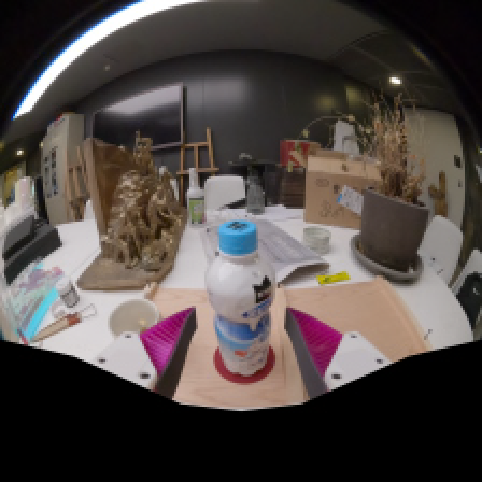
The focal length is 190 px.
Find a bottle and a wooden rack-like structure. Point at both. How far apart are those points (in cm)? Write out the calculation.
Bottle: at (239, 282), depth ≈ 13.7 cm
Wooden rack-like structure: at (183, 171), depth ≈ 216.6 cm
Difference in the image plane ≈ 115.2 cm
Depth difference = 216.6 - 13.7 = 202.9 cm
Total distance = √(difference in the image plane² + depth difference²) = √(115.2² + 202.9²) = 233.3 cm
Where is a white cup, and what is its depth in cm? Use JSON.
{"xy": [138, 315], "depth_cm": 26.0}
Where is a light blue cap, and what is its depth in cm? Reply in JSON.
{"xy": [237, 237], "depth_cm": 13.3}
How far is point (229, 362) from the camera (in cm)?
19.5
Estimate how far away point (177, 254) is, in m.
0.539
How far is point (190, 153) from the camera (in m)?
2.135
